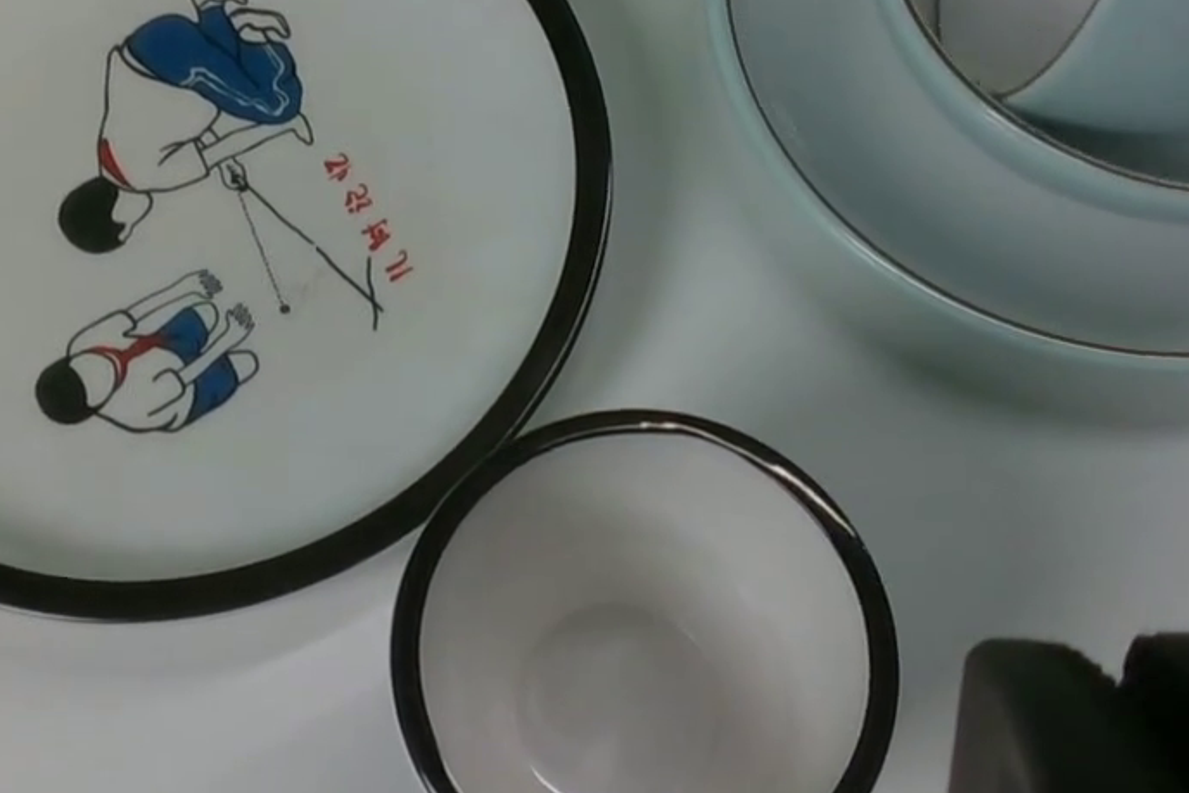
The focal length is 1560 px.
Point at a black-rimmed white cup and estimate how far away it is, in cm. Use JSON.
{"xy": [640, 629], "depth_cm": 30.5}
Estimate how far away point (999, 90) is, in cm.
32.9
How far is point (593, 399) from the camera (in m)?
0.331
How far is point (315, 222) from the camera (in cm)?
34.0
